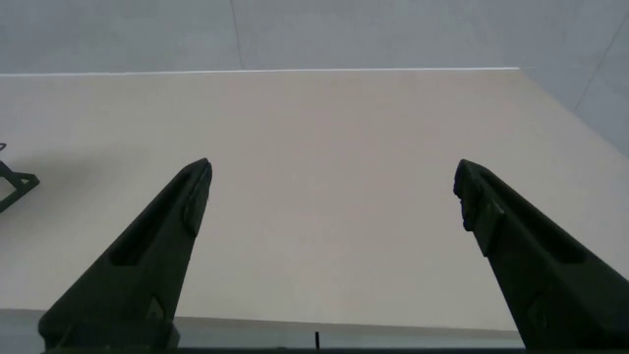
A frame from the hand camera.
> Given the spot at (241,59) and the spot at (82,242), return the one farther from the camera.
spot at (241,59)
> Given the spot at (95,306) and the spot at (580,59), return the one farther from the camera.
spot at (580,59)
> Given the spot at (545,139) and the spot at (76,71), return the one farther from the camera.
spot at (76,71)
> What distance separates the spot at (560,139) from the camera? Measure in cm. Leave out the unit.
46
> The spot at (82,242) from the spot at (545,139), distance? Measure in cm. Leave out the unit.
61
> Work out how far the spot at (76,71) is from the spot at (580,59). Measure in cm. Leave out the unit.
116
